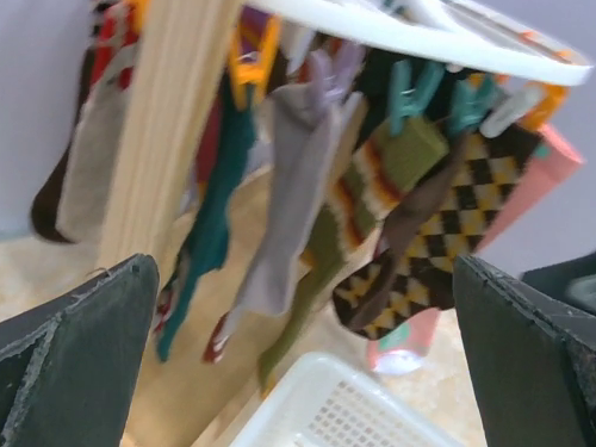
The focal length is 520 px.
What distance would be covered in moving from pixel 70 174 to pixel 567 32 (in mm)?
705

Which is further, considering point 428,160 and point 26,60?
point 26,60

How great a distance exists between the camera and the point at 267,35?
0.996 ft

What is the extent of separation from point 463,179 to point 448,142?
6.7 cm

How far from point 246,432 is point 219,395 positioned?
0.135m

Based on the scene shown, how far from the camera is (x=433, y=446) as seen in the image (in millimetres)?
541

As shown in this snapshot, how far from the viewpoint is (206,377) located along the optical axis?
609mm

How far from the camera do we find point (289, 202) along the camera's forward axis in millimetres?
378

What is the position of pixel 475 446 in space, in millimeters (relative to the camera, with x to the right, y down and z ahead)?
(234, 294, 688)

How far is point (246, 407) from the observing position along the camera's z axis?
1.798 feet

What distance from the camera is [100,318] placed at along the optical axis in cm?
11.0

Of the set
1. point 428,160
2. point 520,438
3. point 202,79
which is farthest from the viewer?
point 428,160

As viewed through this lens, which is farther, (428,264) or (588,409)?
(428,264)

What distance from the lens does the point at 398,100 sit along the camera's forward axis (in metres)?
0.349

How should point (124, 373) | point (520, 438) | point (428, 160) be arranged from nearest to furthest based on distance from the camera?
point (520, 438) < point (124, 373) < point (428, 160)

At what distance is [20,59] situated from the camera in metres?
0.527

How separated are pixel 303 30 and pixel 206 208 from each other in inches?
5.47

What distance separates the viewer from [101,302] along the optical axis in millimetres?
111

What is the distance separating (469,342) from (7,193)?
0.643 metres

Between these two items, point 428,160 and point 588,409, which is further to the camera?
point 428,160

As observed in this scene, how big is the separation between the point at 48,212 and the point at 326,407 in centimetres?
35.5

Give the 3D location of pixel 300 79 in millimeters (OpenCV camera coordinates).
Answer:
(2, -98, 345)

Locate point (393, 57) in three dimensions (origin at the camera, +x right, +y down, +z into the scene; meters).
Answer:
(0.065, -0.112, 0.341)
